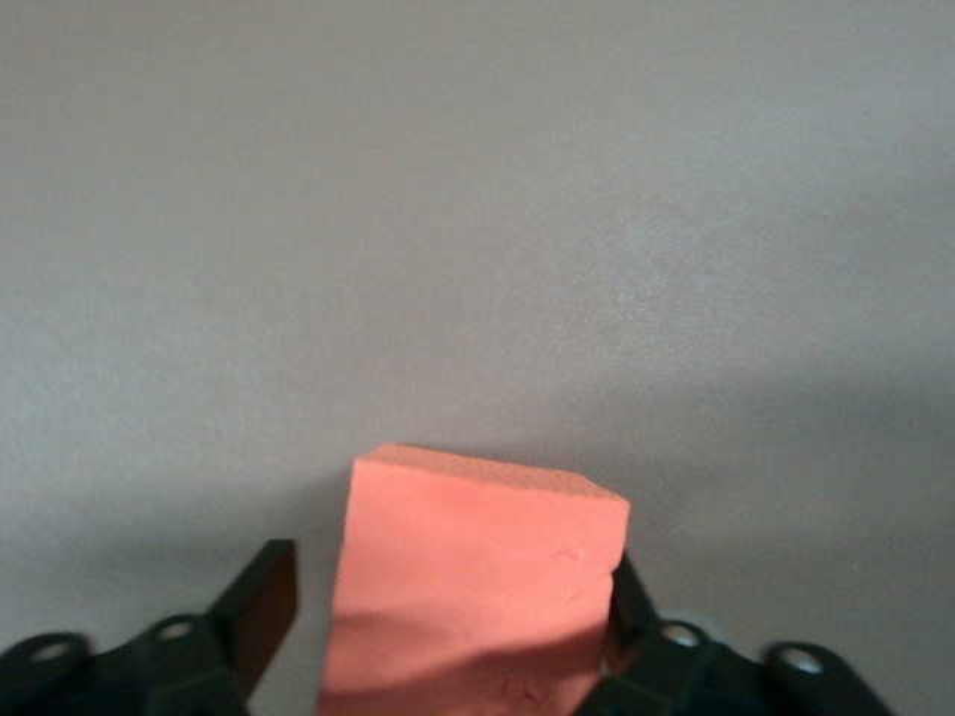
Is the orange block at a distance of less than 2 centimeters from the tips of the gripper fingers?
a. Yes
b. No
b

